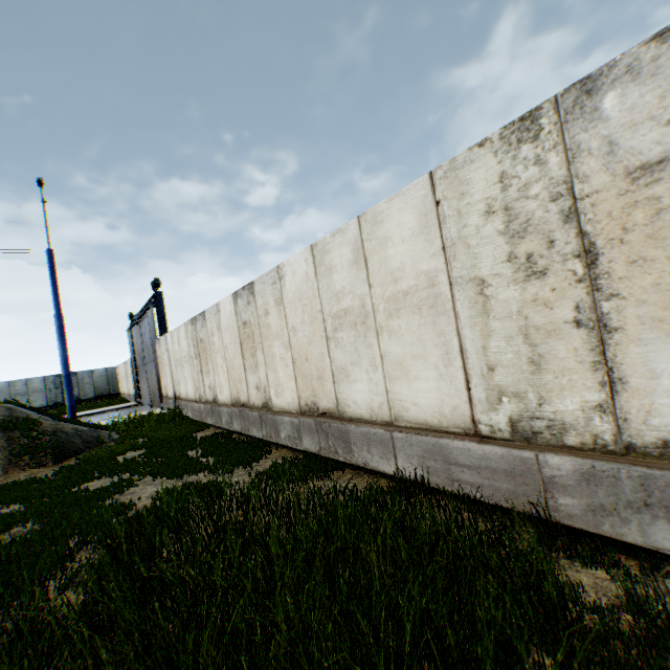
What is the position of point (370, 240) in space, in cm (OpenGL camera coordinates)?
(48, 129, -455)

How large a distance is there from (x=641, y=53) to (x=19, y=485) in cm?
1185

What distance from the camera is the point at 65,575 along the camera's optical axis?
3762 mm

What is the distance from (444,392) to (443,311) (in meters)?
0.93

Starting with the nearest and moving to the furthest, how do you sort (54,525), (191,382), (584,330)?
(584,330), (54,525), (191,382)

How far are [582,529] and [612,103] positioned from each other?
341cm

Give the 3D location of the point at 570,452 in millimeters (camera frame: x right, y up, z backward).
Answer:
(2044, -1024, -2914)

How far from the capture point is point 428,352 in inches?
157

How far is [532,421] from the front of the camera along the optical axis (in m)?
3.15

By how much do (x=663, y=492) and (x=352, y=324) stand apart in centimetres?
360

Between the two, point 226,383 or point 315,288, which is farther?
point 226,383

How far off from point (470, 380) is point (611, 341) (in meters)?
1.29

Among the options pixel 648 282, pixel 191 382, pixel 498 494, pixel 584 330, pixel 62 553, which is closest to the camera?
pixel 648 282

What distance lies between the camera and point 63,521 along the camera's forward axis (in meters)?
4.96

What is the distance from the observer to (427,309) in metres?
3.94

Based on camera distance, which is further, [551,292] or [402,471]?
[402,471]

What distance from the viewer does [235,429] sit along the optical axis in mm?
9320

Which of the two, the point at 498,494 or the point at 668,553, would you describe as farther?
the point at 498,494

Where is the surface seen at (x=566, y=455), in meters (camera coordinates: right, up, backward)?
(2.02, -1.05, -2.92)

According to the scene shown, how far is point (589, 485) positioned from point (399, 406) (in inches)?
83.0

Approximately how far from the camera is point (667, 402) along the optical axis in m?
2.41

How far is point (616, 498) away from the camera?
8.79 ft

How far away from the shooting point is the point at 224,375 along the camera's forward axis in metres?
9.63
